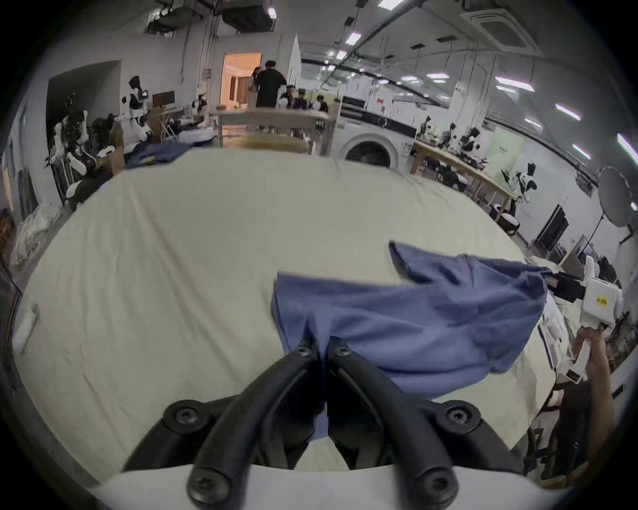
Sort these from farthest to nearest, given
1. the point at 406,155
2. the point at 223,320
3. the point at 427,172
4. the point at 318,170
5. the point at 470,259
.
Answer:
the point at 427,172
the point at 406,155
the point at 318,170
the point at 470,259
the point at 223,320

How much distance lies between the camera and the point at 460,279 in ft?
1.031

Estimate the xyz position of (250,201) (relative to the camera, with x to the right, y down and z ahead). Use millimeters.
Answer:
(-160, -128, 412)

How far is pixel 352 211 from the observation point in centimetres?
46.1

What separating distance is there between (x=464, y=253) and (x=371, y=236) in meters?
0.308

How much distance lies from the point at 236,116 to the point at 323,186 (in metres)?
1.078

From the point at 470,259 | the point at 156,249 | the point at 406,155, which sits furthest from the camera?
the point at 406,155

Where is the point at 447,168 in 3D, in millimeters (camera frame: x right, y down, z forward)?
(2900, -1980, 3346)

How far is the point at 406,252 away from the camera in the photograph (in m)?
0.363

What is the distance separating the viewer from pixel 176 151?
584 mm

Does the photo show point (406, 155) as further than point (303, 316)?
Yes

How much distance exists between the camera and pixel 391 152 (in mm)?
1167

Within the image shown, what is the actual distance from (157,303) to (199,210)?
0.231 meters

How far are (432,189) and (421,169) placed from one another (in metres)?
4.047

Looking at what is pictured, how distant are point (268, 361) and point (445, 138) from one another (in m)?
5.991

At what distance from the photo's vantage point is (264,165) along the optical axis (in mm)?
605

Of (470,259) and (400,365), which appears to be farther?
(470,259)

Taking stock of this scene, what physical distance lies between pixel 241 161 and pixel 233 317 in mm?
604

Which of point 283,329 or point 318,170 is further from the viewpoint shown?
point 318,170

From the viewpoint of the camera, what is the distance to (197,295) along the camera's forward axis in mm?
225

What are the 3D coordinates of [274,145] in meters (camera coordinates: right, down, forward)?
(-0.357, -0.885, 1.335)

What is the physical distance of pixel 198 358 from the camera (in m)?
0.171

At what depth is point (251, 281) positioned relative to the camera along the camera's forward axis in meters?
0.263
